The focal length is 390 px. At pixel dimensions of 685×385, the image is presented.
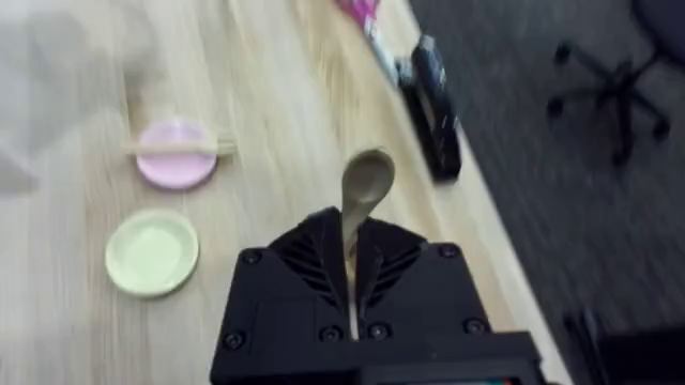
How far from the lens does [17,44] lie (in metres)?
0.425

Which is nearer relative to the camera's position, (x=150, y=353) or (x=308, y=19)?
(x=150, y=353)

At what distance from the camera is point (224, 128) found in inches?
17.70

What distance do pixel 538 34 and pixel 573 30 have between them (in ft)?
0.848

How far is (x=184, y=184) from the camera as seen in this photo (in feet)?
1.315

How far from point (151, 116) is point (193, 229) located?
14.5cm

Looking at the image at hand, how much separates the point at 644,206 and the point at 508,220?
74.6cm

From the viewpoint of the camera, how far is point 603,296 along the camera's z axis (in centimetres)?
153.3

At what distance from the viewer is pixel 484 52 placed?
190.0 cm

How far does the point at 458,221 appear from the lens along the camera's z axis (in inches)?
18.87

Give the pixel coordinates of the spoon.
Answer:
(362, 198)

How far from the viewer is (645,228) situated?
5.681 feet

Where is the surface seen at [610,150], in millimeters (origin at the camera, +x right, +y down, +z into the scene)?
(1256, -176, 1865)

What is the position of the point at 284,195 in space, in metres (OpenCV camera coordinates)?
(-0.070, 0.009, 0.436)

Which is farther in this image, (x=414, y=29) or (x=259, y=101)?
(x=414, y=29)

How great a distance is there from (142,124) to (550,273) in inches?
60.70

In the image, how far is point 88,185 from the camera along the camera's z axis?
387mm

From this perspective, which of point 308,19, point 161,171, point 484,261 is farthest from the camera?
point 308,19
